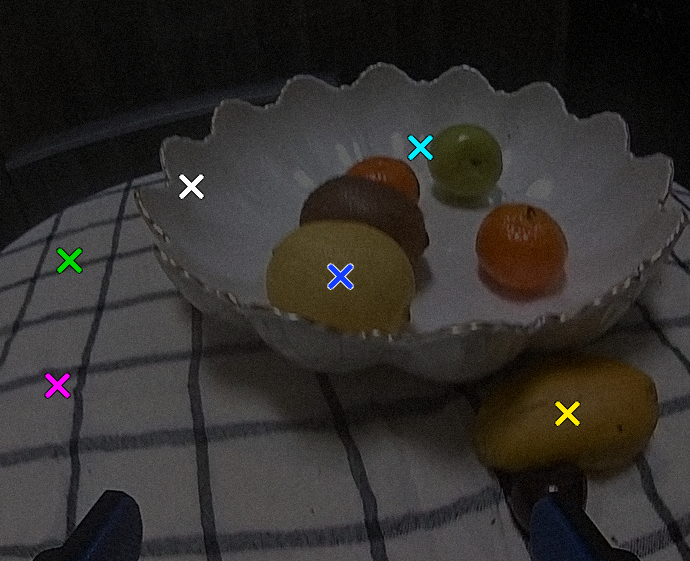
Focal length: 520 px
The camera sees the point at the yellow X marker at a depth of 17.0 cm.
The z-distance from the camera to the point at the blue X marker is 19.3 cm.
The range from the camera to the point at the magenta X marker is 23.7 cm.
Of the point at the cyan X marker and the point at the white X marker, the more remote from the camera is the point at the cyan X marker.
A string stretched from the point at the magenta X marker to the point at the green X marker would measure 12.7 cm.
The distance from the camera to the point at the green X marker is 33.3 cm.
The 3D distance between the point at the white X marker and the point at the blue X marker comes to 14.2 cm.
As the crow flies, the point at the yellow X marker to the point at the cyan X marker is 25.2 cm.
